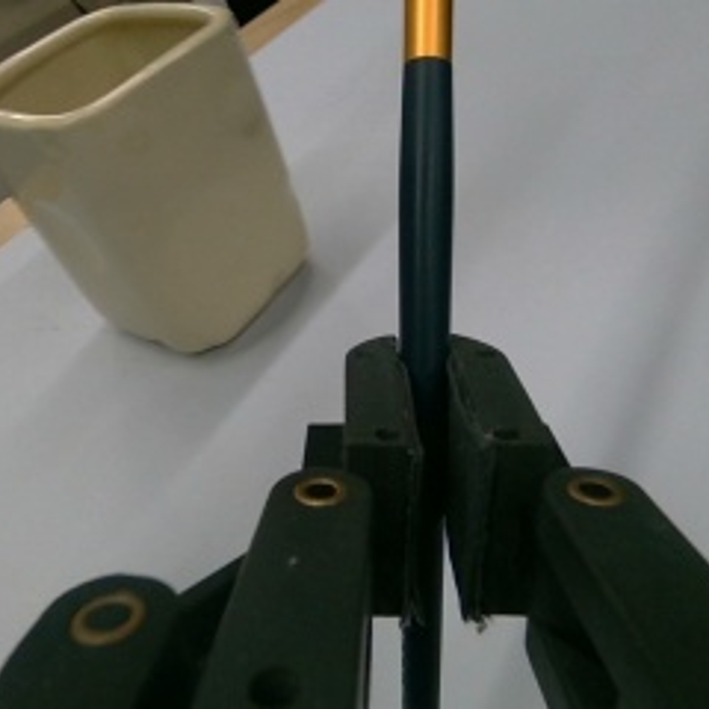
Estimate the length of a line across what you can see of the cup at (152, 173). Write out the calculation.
Actual span ≈ 9.4 cm
Opposite edges: (52, 247), (259, 95)
Apparent span = √((259 − 52)² + (247 − 95)²) = 257 px
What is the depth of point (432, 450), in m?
0.090
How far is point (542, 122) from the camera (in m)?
0.321
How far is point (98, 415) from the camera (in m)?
0.256
